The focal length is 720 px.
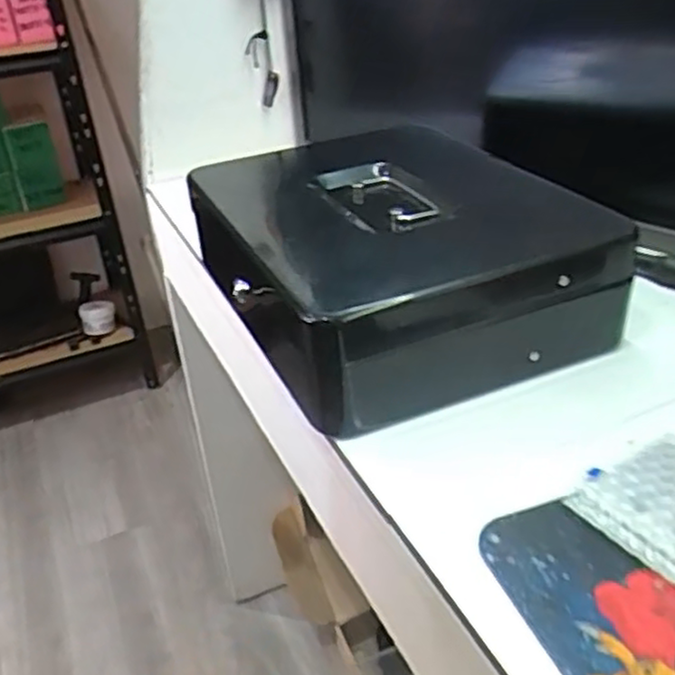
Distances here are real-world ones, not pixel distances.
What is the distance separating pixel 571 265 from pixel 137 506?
1274 mm

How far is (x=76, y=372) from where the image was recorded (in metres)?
1.802

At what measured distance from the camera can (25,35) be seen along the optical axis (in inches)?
56.30

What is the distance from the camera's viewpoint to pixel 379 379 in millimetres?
426

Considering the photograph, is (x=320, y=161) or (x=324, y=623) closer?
(x=320, y=161)

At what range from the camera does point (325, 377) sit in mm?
421

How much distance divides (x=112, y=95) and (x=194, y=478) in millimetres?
900

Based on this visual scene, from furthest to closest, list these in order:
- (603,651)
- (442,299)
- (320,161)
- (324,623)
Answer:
(324,623)
(320,161)
(442,299)
(603,651)

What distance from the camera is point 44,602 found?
1448mm

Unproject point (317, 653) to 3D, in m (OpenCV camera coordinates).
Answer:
(-0.035, 0.547, 1.240)

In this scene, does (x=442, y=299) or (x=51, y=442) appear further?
(x=51, y=442)

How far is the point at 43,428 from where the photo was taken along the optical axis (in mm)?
1739

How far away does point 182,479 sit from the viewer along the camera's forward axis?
1.479m

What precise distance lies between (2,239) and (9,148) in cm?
19.6

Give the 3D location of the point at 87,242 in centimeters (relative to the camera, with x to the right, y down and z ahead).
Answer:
(-57.6, -21.8, 165.1)

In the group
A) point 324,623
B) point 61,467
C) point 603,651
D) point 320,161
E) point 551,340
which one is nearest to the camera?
point 603,651

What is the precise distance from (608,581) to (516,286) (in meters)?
0.176

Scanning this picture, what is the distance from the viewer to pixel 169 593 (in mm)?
1387

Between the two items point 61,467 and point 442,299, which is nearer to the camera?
point 442,299

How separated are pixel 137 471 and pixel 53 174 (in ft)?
2.281

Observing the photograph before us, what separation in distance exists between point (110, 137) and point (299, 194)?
136.8 cm

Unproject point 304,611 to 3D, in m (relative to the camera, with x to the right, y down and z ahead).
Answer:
(-0.058, 0.482, 1.263)

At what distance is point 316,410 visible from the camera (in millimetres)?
442
